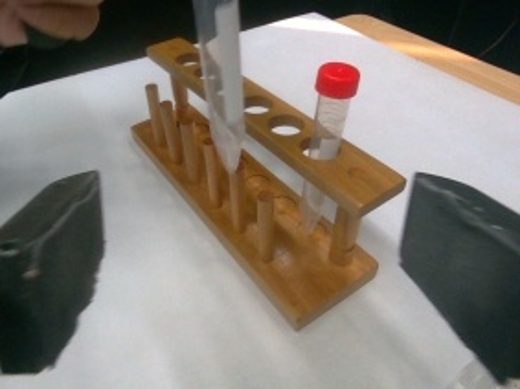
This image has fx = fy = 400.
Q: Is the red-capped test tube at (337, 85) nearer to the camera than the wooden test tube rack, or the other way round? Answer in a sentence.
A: When the wooden test tube rack and the red-capped test tube at (337, 85) are compared by distance to the camera, the closer is the red-capped test tube.
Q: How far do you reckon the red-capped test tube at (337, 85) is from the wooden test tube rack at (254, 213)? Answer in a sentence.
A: The straight-line distance between the red-capped test tube at (337, 85) and the wooden test tube rack at (254, 213) is 121 mm.
